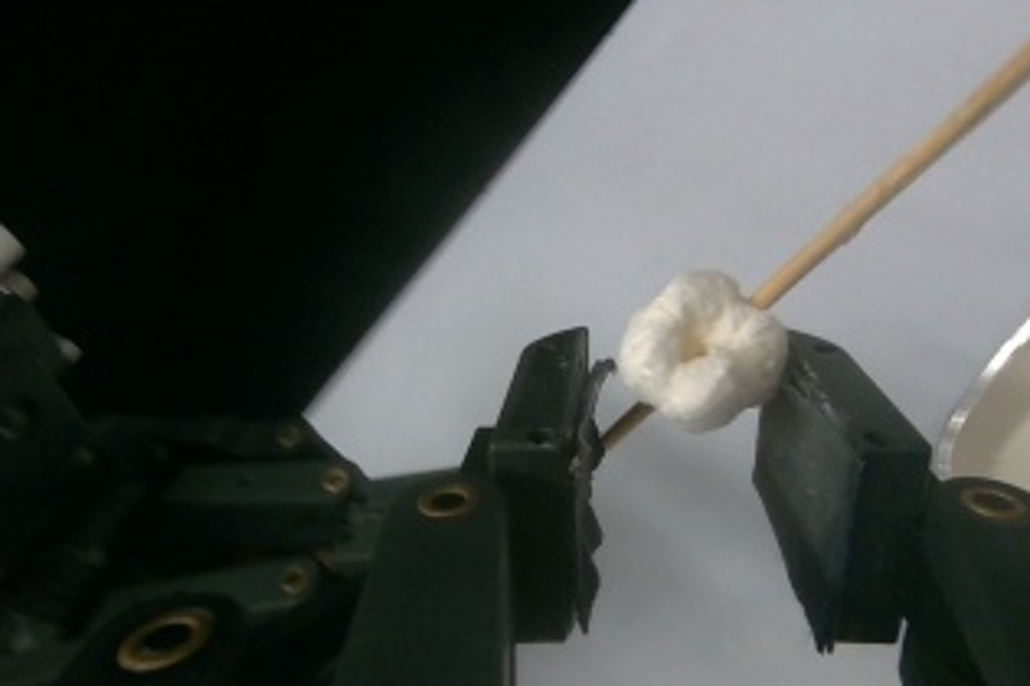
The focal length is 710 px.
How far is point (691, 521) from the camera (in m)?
0.236
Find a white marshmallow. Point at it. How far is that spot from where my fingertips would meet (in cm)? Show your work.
Where the fingertips would meet: pixel (663, 393), depth ≈ 11.2 cm
White marshmallow: pixel (701, 357), depth ≈ 8.6 cm
Forward = object depth − fingertip depth = 8.6 − 11.2 = -2.6 cm
Right of the fingertips ≈ 0.3 cm
Down from the fingertips ≈ -0.6 cm
Distance = √(forward² + right² + down²) = √((-2.6)² + 0.3² + (-0.6)²) = 2.7 cm
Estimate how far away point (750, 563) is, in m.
0.216
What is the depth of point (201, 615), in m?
0.058
